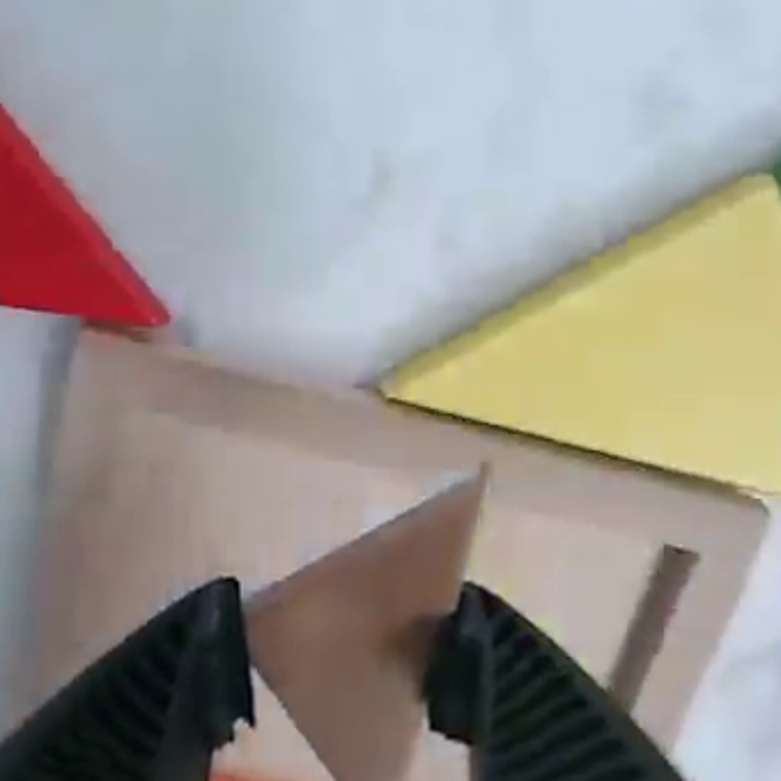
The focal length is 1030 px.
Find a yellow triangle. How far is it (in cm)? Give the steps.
Position in the image: (692, 354)
Endpoints: (654, 465), (721, 191)
Apparent size = sqrt((721 - 654)^2 + (465 - 191)^2) = 282 px
Physical size ≈ 4.4 cm
Depth = focal length * physical size / apparent size = 1030 * 4.4 / 282 = 16.1 cm
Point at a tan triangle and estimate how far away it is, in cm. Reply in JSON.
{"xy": [341, 632], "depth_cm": 13.1}
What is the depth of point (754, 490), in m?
0.171
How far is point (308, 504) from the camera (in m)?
0.179
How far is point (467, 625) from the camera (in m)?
0.118
